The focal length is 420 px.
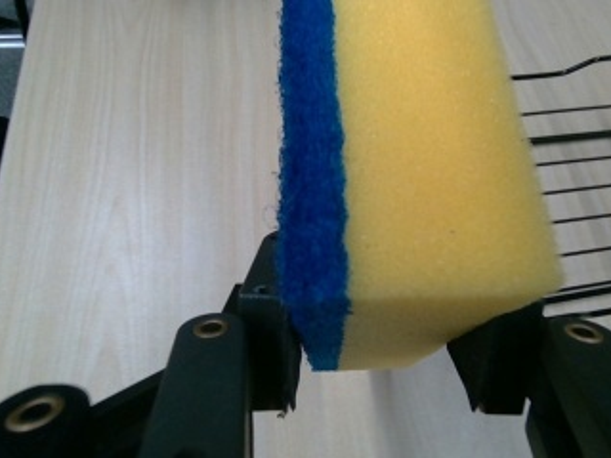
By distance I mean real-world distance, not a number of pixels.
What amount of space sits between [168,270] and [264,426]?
0.321 feet

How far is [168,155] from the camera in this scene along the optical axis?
0.266 meters

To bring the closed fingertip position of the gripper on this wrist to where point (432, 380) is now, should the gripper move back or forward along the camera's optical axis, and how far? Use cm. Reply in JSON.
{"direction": "forward", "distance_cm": 10.1}

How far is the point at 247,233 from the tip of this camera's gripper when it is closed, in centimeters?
14.2

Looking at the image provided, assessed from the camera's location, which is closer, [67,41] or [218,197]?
[218,197]

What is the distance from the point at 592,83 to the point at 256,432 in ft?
1.085

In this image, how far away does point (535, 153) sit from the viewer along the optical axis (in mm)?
271

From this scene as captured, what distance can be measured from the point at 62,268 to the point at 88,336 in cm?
4.3

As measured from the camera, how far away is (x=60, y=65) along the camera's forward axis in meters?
0.295

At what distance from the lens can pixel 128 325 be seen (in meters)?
0.223

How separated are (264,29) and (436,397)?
0.277 m

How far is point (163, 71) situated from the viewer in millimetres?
294

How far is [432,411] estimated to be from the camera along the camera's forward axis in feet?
0.678

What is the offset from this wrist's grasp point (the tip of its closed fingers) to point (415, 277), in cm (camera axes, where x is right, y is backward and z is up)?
(-0.2, 6.0, 0.0)

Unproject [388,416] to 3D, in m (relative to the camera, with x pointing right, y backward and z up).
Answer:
(0.042, -0.206, -0.094)

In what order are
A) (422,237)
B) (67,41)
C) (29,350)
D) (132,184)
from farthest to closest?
1. (67,41)
2. (132,184)
3. (29,350)
4. (422,237)

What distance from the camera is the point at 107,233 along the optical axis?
24.4 centimetres

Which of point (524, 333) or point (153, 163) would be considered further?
point (153, 163)

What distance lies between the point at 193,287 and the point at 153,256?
3.0 centimetres

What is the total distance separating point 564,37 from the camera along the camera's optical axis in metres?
0.315

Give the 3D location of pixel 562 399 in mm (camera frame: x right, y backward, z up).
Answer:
(38, -59, -25)

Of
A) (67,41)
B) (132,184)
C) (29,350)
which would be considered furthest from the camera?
(67,41)

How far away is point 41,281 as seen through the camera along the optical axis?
23.2 centimetres

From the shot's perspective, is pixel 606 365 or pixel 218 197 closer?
pixel 606 365

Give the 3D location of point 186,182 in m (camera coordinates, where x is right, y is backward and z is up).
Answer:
(-0.073, -0.258, 0.029)

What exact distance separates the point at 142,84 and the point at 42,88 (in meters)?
0.064

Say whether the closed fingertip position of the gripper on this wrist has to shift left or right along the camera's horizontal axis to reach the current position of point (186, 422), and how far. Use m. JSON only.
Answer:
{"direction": "left", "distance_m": 0.030}
